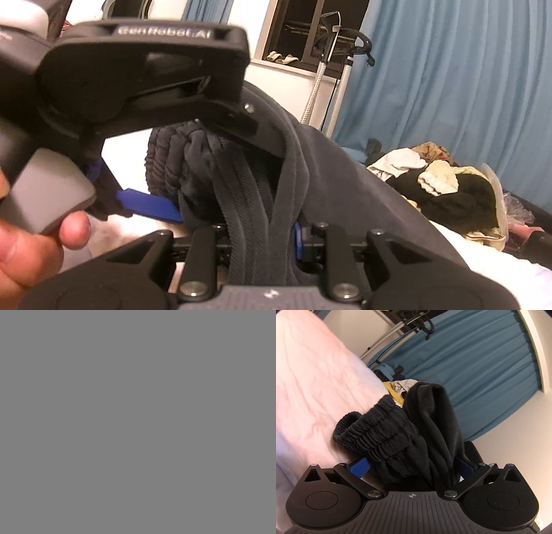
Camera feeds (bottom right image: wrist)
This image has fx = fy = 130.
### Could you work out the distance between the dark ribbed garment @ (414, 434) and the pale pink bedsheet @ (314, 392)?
0.176 meters.

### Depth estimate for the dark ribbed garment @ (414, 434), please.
0.126 meters.

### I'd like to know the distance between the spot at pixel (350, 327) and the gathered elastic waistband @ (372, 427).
1.562 meters.

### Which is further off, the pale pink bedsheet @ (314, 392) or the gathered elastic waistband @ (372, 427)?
The pale pink bedsheet.

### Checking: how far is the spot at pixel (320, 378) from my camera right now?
0.183 meters.

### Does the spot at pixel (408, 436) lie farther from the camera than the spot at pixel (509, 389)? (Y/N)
N.

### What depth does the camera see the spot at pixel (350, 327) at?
1.015 meters.

